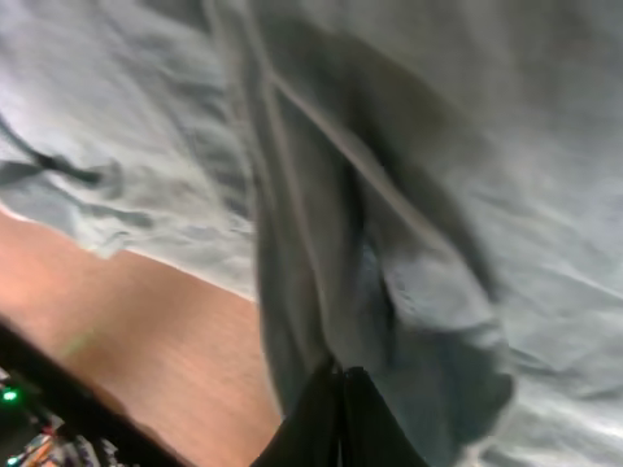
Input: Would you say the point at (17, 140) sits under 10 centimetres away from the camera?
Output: No
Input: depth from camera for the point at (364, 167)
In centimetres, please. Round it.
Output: 10 centimetres
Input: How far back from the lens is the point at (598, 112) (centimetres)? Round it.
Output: 7 centimetres
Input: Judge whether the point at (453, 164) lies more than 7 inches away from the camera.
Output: No
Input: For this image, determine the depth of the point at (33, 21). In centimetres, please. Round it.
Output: 14 centimetres
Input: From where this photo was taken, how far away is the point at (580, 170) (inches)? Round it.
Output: 3 inches
